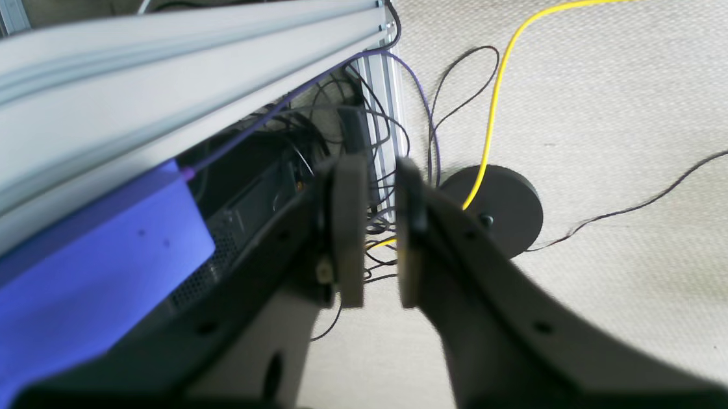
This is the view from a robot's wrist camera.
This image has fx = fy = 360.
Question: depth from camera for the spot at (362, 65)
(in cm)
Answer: About 57.6 centimetres.

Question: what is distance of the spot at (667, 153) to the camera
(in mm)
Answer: The spot at (667, 153) sits about 541 millimetres away.

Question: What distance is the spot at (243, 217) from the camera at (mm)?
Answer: Roughly 543 millimetres.

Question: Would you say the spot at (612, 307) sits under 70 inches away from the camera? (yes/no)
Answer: Yes

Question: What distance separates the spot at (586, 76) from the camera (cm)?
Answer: Its depth is about 51.6 centimetres.

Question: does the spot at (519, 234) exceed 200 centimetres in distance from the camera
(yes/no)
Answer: No

